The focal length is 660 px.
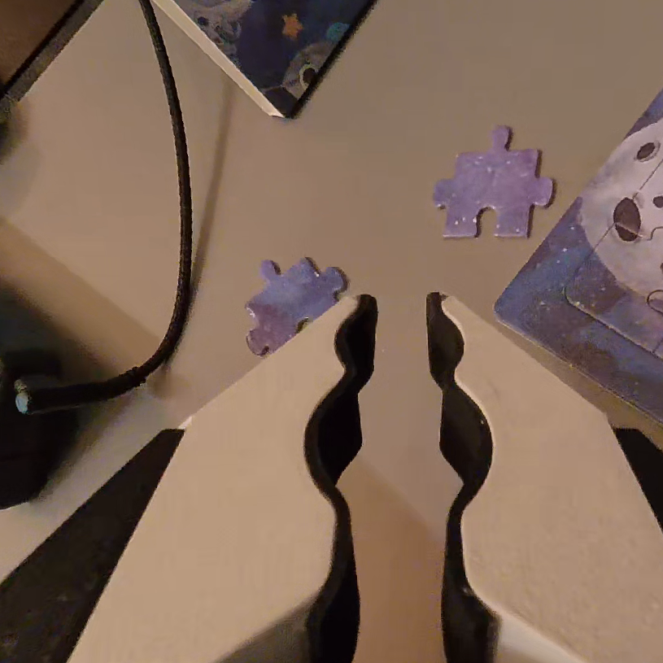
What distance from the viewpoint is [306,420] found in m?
0.099

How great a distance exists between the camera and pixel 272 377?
0.360 ft

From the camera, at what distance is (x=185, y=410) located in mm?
225

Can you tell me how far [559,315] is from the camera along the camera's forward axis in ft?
0.590

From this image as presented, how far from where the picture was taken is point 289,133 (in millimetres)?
251

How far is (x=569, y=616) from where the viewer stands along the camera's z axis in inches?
2.57

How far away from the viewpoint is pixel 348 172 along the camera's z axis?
0.233m
